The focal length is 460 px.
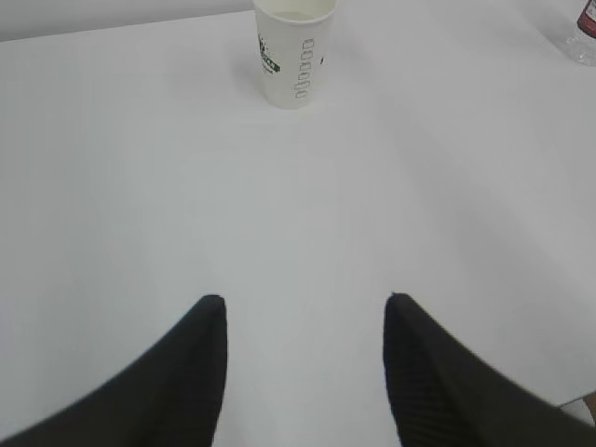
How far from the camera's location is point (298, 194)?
0.445 m

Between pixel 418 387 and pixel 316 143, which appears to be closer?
pixel 418 387

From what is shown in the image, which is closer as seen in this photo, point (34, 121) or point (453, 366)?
point (453, 366)

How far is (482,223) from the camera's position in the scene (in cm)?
43.2

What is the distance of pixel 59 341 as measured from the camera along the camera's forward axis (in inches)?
13.71

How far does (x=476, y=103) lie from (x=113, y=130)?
41.0 cm

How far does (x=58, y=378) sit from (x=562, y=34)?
0.715 m

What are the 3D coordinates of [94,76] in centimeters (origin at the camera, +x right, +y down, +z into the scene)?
(-23.8, -15.4, 54.0)

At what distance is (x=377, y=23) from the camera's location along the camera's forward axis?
0.634 meters

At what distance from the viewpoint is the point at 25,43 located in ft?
1.887

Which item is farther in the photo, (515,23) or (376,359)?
(515,23)

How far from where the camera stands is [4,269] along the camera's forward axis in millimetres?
383

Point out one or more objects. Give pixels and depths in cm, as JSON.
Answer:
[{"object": "cup", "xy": [295, 51], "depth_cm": 45.0}]

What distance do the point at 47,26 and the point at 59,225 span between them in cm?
33.6

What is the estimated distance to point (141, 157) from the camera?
46.6 centimetres

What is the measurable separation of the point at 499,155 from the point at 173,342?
468mm

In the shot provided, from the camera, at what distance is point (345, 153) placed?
0.482 meters

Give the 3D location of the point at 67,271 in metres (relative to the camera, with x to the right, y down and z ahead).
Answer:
(-0.192, 0.053, 0.384)
